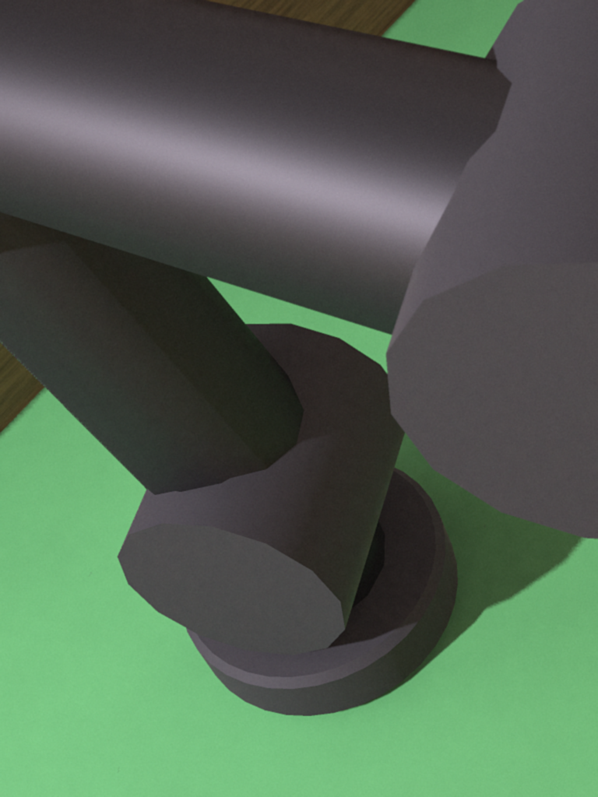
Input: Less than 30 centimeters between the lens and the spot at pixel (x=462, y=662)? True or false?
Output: False
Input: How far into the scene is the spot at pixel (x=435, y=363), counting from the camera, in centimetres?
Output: 33.4 centimeters
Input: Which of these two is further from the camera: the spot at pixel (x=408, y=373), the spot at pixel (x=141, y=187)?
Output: The spot at pixel (x=141, y=187)
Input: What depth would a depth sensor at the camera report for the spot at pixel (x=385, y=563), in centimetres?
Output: 67.0 centimeters
